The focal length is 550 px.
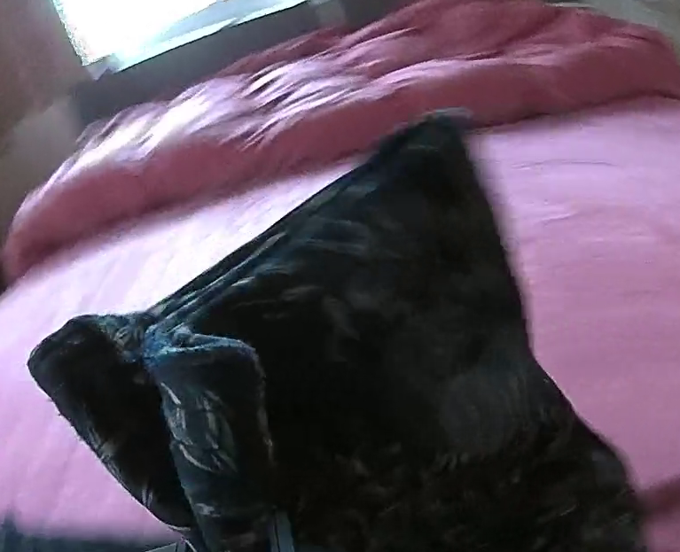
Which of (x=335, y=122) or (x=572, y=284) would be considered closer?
(x=572, y=284)

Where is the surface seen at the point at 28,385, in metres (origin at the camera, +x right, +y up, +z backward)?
(-0.336, -0.112, -0.523)

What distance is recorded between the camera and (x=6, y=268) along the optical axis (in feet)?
3.877

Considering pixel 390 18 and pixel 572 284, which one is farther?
pixel 390 18

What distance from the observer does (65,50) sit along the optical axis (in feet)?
6.051

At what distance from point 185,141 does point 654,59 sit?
1.126m

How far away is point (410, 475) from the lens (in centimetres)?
11.7

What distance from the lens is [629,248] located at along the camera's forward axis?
0.466 metres

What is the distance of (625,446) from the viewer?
26.0cm

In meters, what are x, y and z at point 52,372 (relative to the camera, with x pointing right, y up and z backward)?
(-0.054, -0.017, -0.093)

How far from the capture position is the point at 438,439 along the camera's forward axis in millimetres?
122

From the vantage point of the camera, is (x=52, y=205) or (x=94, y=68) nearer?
(x=52, y=205)

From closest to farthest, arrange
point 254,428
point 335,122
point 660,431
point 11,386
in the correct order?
point 254,428 < point 660,431 < point 11,386 < point 335,122

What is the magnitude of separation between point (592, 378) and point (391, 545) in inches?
10.08

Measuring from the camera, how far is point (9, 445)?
16.29 inches

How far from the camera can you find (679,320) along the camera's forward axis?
349 millimetres

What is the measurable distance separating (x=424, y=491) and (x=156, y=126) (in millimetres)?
1339

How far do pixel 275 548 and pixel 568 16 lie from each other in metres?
1.632

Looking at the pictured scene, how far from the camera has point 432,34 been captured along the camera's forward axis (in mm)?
1501

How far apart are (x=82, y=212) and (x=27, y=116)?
3.656 ft

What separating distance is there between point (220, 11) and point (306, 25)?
43.4 centimetres

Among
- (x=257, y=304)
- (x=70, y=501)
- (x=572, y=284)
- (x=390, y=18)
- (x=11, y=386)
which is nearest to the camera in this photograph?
(x=257, y=304)

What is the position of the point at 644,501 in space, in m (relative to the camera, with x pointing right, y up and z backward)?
(0.154, -0.098, -0.224)
